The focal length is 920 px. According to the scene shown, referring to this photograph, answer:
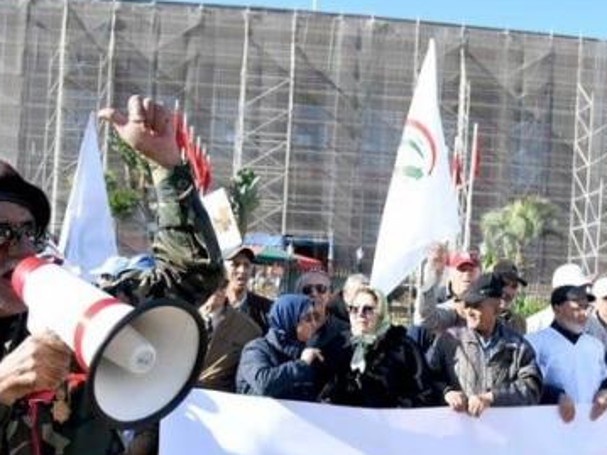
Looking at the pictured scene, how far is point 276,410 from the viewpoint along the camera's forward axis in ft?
14.2

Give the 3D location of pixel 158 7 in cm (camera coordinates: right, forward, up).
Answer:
(-589, 3888, 896)

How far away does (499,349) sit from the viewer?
186 inches

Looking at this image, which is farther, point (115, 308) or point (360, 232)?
point (360, 232)

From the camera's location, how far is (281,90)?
38336mm

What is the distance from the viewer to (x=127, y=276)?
2249 millimetres

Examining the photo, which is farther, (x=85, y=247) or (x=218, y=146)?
(x=218, y=146)

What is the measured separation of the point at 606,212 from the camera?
3782cm

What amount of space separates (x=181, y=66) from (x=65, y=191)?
703cm

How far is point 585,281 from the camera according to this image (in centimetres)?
532

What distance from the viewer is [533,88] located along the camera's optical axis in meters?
38.7

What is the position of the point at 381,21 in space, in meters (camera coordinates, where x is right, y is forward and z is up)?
(3.25, 38.41, 8.52)

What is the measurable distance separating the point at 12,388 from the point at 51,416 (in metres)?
0.33

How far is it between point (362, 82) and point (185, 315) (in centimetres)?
3722

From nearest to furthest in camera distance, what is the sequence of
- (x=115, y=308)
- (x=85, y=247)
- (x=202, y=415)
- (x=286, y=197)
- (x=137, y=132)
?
1. (x=115, y=308)
2. (x=137, y=132)
3. (x=202, y=415)
4. (x=85, y=247)
5. (x=286, y=197)

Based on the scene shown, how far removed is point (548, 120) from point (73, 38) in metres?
19.9

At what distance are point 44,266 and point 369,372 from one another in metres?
3.26

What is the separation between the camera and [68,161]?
37346mm

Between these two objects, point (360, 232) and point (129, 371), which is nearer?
point (129, 371)

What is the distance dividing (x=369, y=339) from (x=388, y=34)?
3488cm

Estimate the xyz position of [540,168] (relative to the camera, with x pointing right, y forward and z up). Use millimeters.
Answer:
(10090, 38595, 2542)

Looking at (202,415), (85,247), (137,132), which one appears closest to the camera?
(137,132)

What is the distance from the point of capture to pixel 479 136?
38450mm
